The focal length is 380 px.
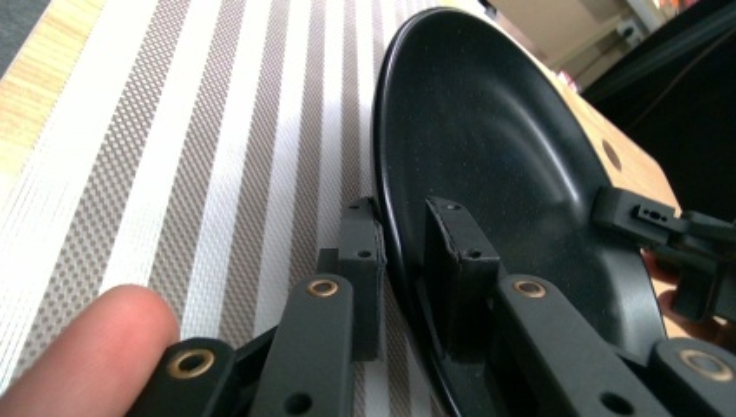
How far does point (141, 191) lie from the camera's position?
0.394 feet

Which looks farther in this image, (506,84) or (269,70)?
(506,84)

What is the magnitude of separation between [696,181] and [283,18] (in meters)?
1.63

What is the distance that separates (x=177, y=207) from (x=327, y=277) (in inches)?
3.05

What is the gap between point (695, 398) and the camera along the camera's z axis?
5.0 cm

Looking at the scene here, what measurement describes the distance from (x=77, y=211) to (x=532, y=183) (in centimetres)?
21.0

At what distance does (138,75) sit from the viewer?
0.14 metres

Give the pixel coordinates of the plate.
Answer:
(495,164)

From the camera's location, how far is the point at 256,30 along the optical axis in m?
0.18

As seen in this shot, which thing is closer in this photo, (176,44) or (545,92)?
(176,44)

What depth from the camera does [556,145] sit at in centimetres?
23.0

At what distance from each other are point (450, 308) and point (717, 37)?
67.49 inches

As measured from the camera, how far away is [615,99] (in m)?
1.45

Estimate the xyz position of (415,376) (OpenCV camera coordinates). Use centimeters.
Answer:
(2.0, 7.0, 15.8)

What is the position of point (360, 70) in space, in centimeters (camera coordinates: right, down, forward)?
(-0.5, -8.1, 21.9)

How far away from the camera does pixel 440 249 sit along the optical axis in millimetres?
86

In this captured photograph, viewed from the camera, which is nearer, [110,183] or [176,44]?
[110,183]

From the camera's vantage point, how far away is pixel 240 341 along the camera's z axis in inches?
4.75
